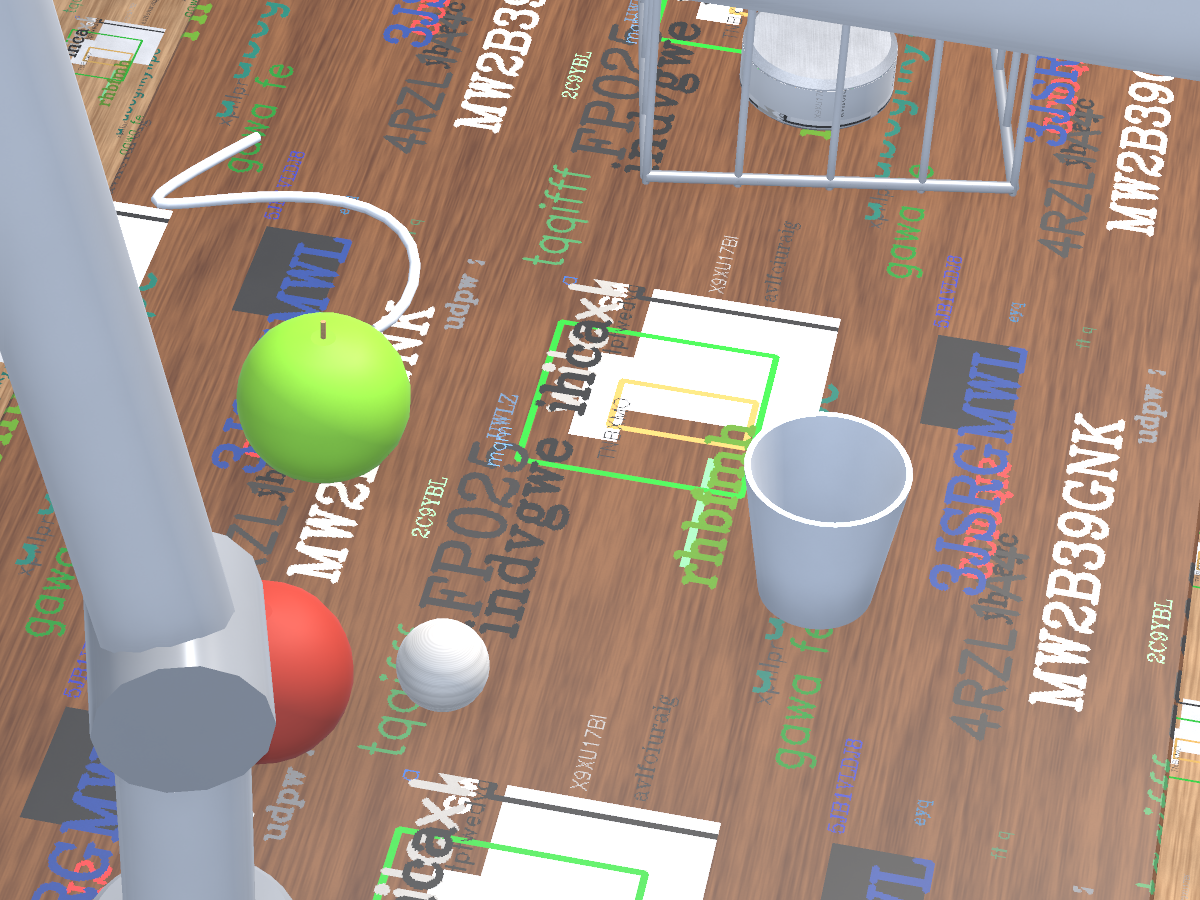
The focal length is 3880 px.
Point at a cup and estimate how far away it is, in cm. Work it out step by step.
Pixel: (823, 514)
Edges: (779, 617), (846, 414)
Span in the image = sqrt((846 - 779)**2 + (617 - 414)**2) = 214 px
Actual span ~ 10.1 cm
Distance from the camera = focal length * actual span / span in the image = 3880 * 10.1 / 214 = 183.1 cm
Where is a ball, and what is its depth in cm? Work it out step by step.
Pixel: (442, 665)
Edges: (410, 632), (475, 697)
Span in the image = sqrt((475 - 410)**2 + (697 - 632)**2) = 92 px
Actual span ~ 4.2 cm
Distance from the camera = focal length * actual span / span in the image = 3880 * 4.2 / 92 = 177.1 cm
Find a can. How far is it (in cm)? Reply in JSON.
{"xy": [811, 70], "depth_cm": 209.4}
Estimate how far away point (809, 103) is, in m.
2.10
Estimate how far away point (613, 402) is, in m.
1.94
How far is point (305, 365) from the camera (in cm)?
184.2
